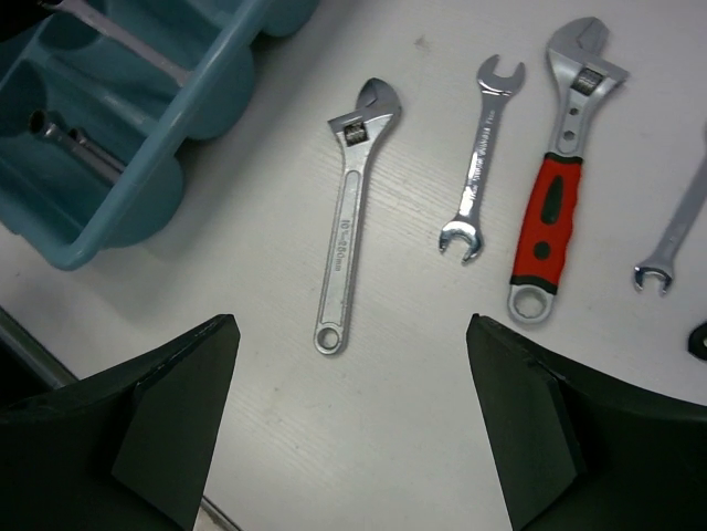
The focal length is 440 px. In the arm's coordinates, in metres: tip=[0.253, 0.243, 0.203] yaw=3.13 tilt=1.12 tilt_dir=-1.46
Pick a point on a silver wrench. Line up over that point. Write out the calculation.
Silver wrench: pixel (359, 129)
Where the gripper would land: (419, 352)
Error right in the picture ≈ -0.043 m
Error up in the picture ≈ 0.191 m
Picture right, in the arm's axes = (cos(yaw), sin(yaw)) = (cos(3.13), sin(3.13)) = (-1.000, 0.012)
Picture up, in the arm's axes = (-sin(yaw), cos(yaw)) = (-0.012, -1.000)
Move = error right · picture right + error up · picture up = -0.043 · (-1.000, 0.012) + 0.191 · (-0.012, -1.000) = (0.041, -0.192) m
New position = tip + move = (0.253, 0.243) + (0.041, -0.192) = (0.294, 0.051) m
Length of the move = √(0.041² + (-0.192)²) = 0.196 m
Already lined up (within 0.02 m)? 0.196 ≥ 0.02, so no
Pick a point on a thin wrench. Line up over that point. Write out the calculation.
Thin wrench: pixel (658, 264)
Where the gripper would land: (419, 352)
Error right in the picture ≈ 0.171 m
Error up in the picture ≈ 0.057 m
Picture right, in the arm's axes = (cos(yaw), sin(yaw)) = (cos(3.13), sin(3.13)) = (-1.000, 0.012)
Picture up, in the arm's axes = (-sin(yaw), cos(yaw)) = (-0.012, -1.000)
Move = error right · picture right + error up · picture up = 0.171 · (-1.000, 0.012) + 0.057 · (-0.012, -1.000) = (-0.172, -0.055) m
New position = tip + move = (0.253, 0.243) + (-0.172, -0.055) = (0.081, 0.188) m
Length of the move = √((-0.172)² + (-0.055)²) = 0.181 m
Already lined up (within 0.02 m)? 0.181 ≥ 0.02, so no
